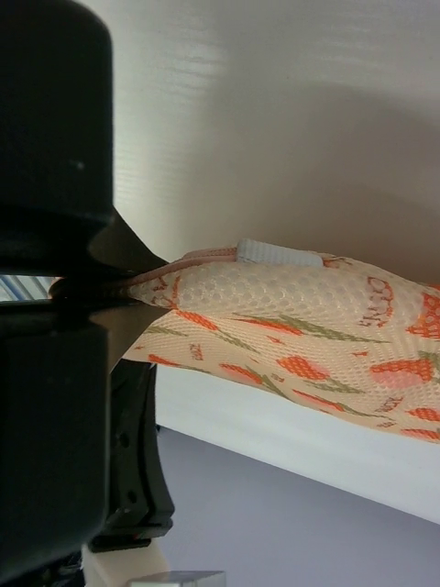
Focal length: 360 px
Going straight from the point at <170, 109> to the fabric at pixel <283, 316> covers 4 in.
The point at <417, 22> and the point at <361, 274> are 3 in apart.
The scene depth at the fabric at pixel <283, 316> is 4 in.
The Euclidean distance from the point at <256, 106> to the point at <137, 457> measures 8 in.
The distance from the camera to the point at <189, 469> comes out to 28 in.
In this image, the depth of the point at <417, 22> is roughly 4 in.
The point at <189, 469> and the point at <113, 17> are 29 in apart.
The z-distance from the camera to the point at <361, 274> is 4 in.
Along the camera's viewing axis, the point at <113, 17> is 5 in out.
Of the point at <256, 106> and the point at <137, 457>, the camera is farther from the point at <137, 457>.
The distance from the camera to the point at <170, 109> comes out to 6 in.
